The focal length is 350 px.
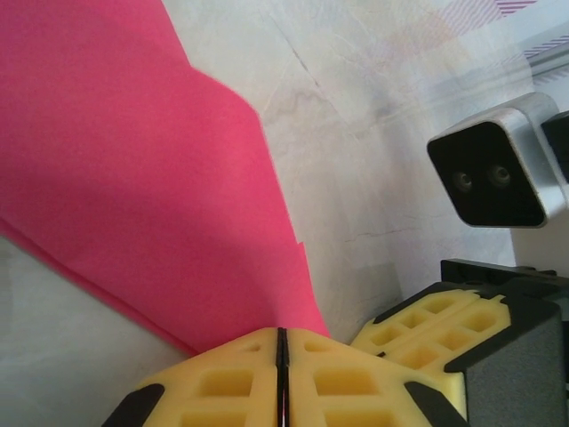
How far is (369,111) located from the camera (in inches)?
6.62

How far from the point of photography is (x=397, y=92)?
0.19m

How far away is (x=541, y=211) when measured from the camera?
0.372ft

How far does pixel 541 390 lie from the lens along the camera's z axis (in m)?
0.09

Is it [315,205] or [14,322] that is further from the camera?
[315,205]

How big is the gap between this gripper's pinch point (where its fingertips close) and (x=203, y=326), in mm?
22

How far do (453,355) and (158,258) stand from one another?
0.275 feet

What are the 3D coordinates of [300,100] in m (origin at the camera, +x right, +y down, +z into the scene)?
(0.008, -0.043, 0.131)

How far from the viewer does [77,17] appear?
0.08m

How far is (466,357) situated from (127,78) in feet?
0.37

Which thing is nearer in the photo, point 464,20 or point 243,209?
point 243,209

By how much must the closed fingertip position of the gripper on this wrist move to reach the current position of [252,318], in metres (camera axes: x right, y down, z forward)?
(-0.008, -0.006, 0.005)

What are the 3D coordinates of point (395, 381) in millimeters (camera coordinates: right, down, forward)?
(21, 30, 63)

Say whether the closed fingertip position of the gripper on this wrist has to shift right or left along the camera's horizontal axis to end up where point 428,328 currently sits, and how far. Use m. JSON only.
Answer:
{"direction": "right", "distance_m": 0.049}

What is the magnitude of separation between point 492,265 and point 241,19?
0.452 feet

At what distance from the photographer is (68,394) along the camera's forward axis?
6.8 centimetres

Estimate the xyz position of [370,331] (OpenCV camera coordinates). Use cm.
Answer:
(3.4, 4.4, 13.0)

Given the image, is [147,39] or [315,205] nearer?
[147,39]

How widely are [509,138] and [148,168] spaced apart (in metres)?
0.11

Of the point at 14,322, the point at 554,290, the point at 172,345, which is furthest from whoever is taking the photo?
the point at 554,290

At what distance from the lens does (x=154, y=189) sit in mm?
83

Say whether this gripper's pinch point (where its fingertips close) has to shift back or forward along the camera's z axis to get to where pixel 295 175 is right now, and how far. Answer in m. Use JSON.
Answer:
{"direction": "forward", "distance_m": 0.031}

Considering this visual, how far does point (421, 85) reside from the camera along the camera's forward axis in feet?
0.73

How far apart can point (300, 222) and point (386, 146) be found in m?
0.08

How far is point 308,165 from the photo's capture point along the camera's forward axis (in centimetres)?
13.0

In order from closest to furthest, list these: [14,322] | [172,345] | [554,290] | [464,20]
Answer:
[14,322]
[172,345]
[554,290]
[464,20]
